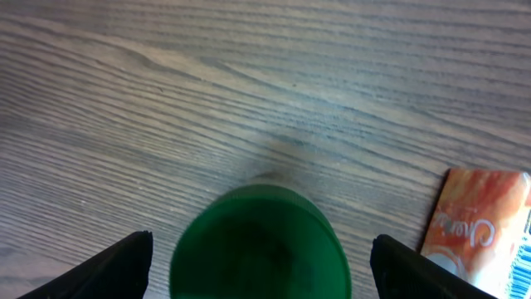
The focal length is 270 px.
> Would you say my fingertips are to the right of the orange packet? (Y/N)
N
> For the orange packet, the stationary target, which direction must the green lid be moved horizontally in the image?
right
